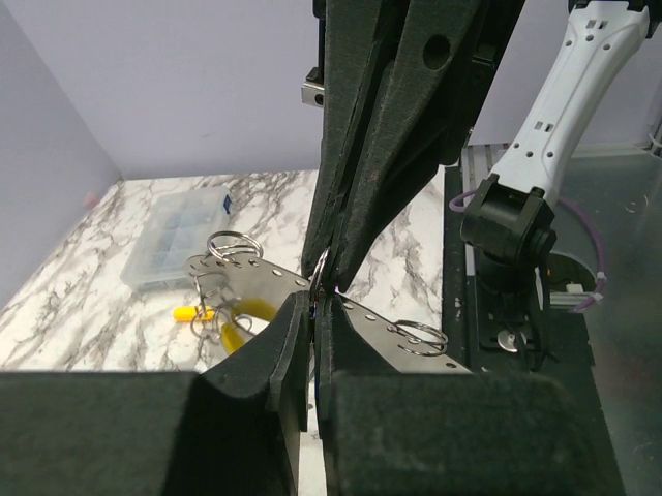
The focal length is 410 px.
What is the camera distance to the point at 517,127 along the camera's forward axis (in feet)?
2.25

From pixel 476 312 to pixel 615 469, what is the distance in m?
0.20

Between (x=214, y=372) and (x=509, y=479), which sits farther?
(x=214, y=372)

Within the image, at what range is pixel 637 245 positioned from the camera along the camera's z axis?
509mm

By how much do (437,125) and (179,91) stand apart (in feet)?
2.38

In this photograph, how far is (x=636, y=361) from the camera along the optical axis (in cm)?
41.2

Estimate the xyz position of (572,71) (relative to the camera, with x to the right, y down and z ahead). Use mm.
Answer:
(229, -174, 386)

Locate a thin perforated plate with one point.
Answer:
[253, 277]

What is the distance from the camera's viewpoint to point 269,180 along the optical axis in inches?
30.78

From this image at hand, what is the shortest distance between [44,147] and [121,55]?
0.747 ft

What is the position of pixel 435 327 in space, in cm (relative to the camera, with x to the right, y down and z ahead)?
(12.3, 9.0, 49.0)

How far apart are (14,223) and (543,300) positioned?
84.4 cm

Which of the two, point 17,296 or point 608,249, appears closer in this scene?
point 608,249

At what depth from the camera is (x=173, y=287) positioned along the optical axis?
61.3 cm

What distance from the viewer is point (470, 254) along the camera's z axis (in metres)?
0.56

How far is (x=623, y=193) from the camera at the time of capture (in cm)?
57.5

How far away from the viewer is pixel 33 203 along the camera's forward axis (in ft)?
2.40

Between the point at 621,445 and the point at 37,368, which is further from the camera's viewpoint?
the point at 37,368
